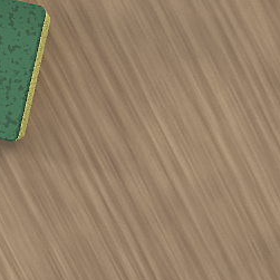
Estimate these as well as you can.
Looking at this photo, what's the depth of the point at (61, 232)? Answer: Somewhere near 34.4 cm.
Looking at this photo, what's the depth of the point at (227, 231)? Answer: Somewhere near 34.8 cm.
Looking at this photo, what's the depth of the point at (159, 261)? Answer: Somewhere near 34.8 cm.
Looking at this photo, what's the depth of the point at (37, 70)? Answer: Somewhere near 33.1 cm.
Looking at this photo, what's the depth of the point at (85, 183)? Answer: Somewhere near 34.4 cm.
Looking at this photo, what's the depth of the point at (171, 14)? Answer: Somewhere near 34.1 cm.
